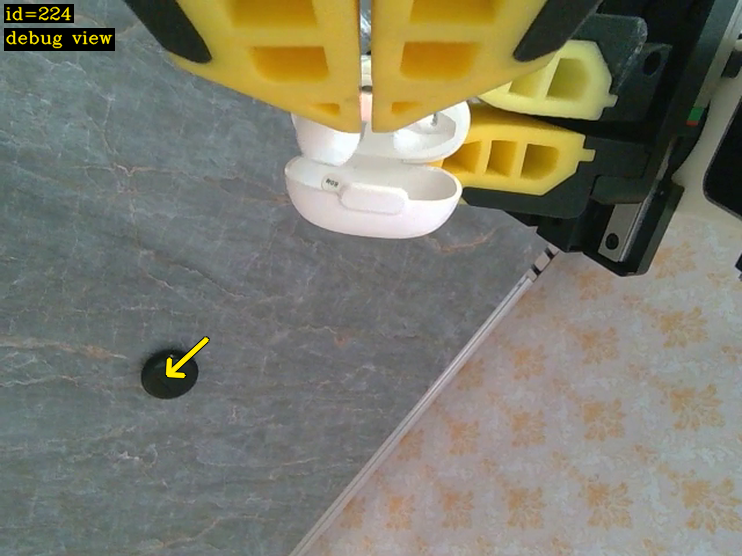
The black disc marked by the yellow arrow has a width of 2 inches.
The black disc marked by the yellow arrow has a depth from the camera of 16 inches.
